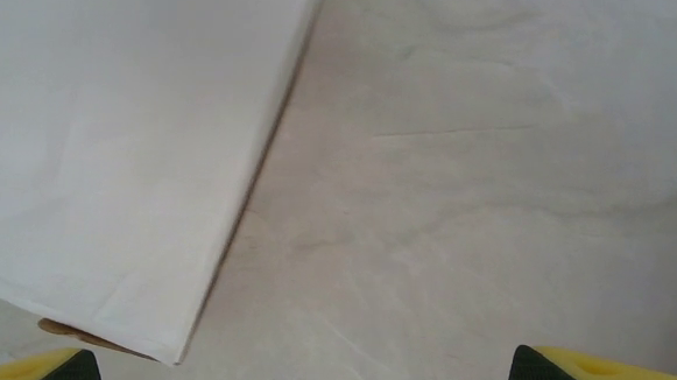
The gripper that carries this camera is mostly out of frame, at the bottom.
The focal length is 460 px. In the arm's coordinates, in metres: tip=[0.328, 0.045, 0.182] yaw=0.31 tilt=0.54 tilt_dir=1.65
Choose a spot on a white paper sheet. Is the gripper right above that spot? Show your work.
White paper sheet: pixel (117, 51)
Where the gripper would land: (262, 281)
Offset right in the picture ≈ -0.062 m
Offset up in the picture ≈ 0.101 m
Picture right, in the arm's axes = (cos(yaw), sin(yaw)) = (cos(0.31), sin(0.31)) = (0.952, 0.305)
Picture up, in the arm's axes = (-sin(yaw), cos(yaw)) = (-0.305, 0.952)
Move = offset right × picture right + offset up × picture up = -0.062 × (0.952, 0.305) + 0.101 × (-0.305, 0.952) = (-0.090, 0.077) m
Goal = tip + move = (0.328, 0.045) + (-0.090, 0.077) = (0.238, 0.122) m
Length of the move = √((-0.090)² + 0.077²) = 0.118 m
Lined up (within 0.02 m)? 0.118 ≥ 0.02, so no
